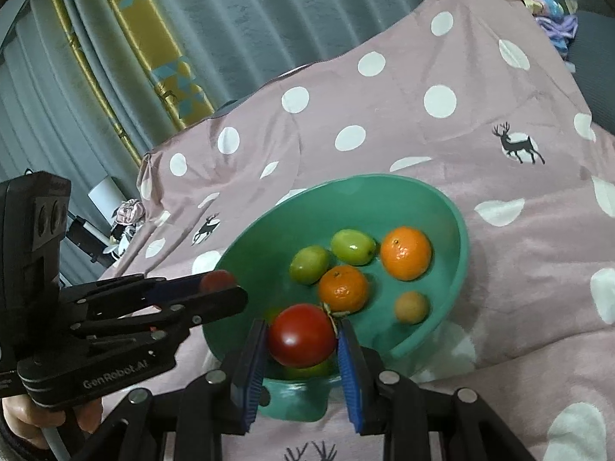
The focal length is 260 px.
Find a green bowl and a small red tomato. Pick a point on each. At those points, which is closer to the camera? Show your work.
Green bowl: at (373, 204), depth ≈ 24.7 cm
Small red tomato: at (301, 340), depth ≈ 10.5 cm
Comparison: 10.5 < 24.7
Closer: small red tomato
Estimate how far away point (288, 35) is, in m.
0.718
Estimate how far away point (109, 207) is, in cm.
107.7
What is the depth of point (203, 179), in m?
0.679
